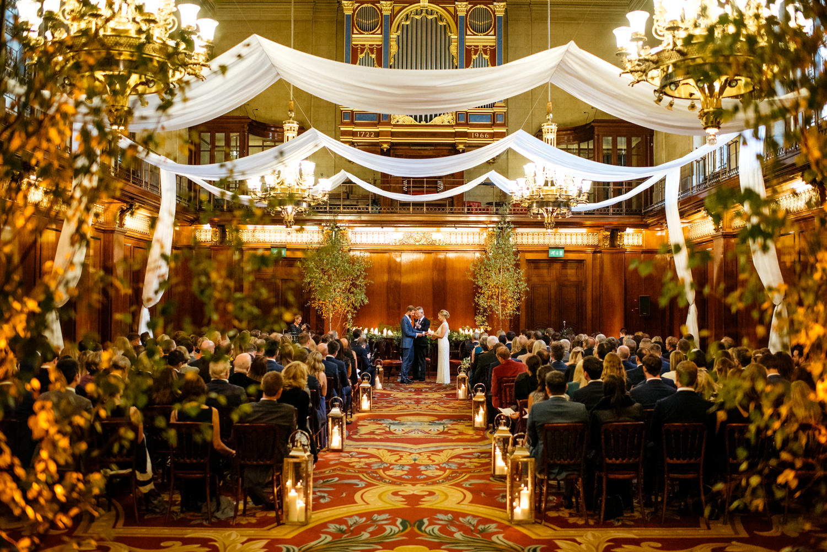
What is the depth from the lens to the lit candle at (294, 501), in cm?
514.1
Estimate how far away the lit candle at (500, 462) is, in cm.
637.1
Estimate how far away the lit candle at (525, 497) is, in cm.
522.7
